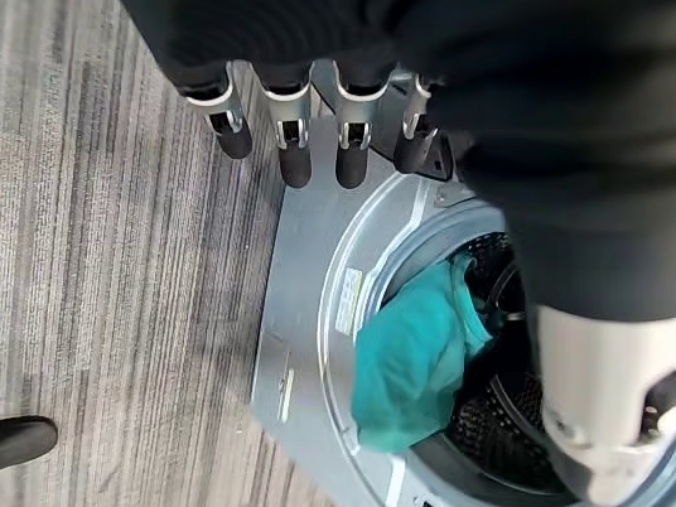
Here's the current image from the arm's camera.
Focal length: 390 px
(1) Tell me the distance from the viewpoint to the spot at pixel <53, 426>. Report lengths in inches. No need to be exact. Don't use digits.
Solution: Twenty-one inches
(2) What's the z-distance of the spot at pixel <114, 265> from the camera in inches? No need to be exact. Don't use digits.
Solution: Twenty-one inches
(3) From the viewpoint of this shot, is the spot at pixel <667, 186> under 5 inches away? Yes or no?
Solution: Yes
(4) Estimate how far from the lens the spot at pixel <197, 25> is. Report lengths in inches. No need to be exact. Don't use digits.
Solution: Three inches
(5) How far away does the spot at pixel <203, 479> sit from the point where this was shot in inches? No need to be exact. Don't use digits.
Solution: Twenty-seven inches
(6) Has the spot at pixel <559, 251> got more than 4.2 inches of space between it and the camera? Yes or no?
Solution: No
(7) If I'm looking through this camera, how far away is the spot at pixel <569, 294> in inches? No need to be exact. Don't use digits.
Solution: Three inches
